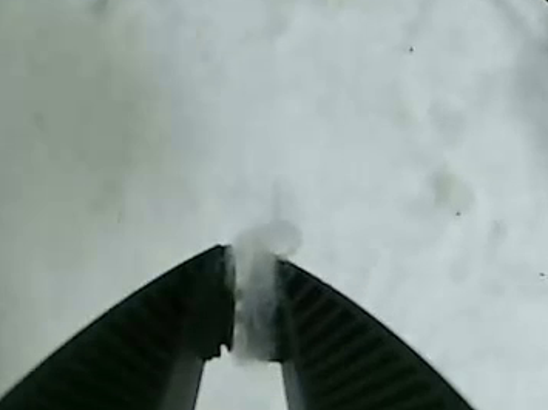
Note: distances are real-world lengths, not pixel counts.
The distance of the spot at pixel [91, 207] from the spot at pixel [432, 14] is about 12.1 cm.
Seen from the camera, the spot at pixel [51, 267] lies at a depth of 19.8 cm.
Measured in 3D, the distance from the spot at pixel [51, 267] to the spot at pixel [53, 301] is 0.9 cm.
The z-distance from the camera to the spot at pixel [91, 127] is 20.3 cm.
